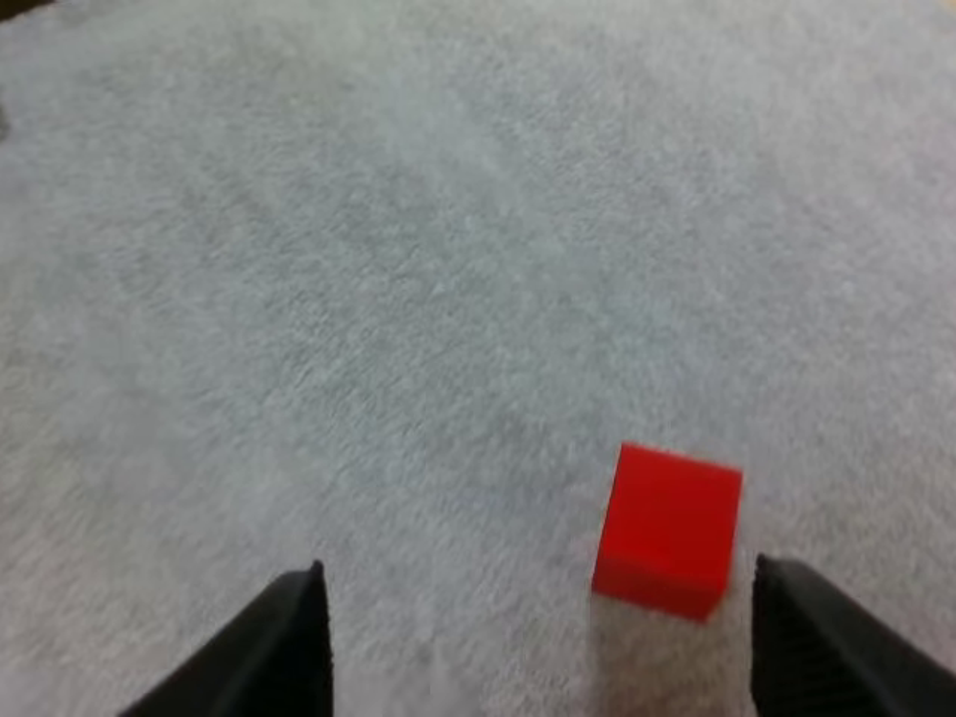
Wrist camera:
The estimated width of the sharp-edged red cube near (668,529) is 3.9 centimeters.
